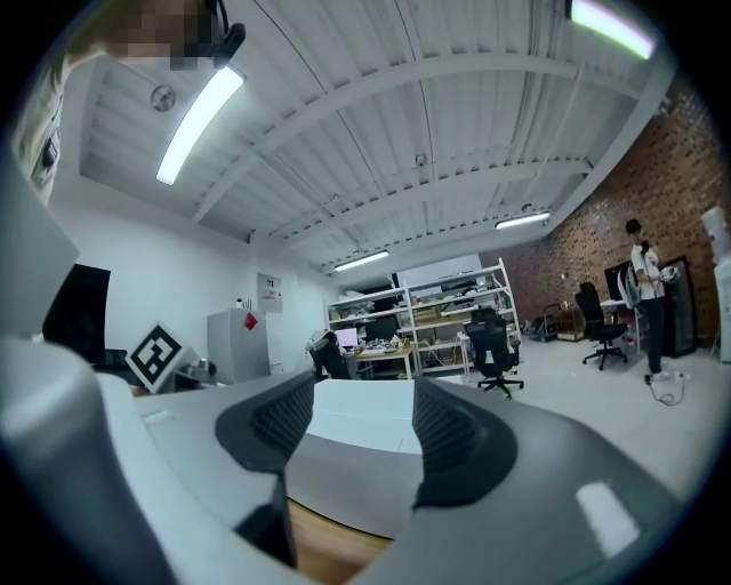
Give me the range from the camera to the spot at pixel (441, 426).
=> 0.062 m
